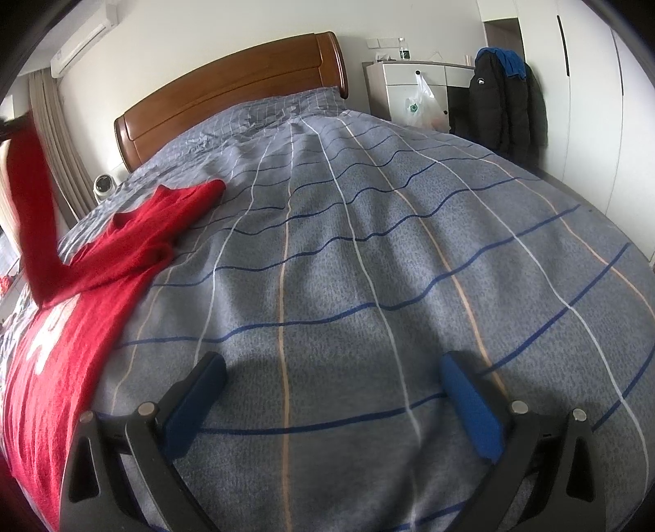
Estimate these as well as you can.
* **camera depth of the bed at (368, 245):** 14.2 cm
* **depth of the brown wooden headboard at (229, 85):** 118.1 cm
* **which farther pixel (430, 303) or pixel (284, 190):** pixel (284, 190)
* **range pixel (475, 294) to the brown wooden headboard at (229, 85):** 181.5 cm
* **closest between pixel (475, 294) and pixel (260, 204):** pixel (475, 294)
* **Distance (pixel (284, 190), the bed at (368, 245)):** 12.9 cm
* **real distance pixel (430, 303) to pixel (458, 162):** 14.7 cm
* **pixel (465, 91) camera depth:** 104.6 cm
